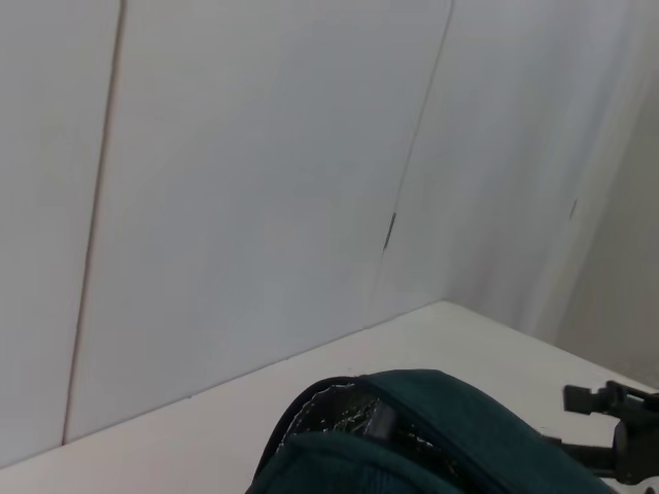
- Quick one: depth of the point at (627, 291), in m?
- 1.548 m
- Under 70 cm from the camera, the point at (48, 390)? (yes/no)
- yes
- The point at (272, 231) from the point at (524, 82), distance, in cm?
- 48.3 cm
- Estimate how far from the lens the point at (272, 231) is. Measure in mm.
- 523 mm
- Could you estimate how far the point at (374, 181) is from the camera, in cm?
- 62.5 cm
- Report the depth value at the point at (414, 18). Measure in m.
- 0.572 m
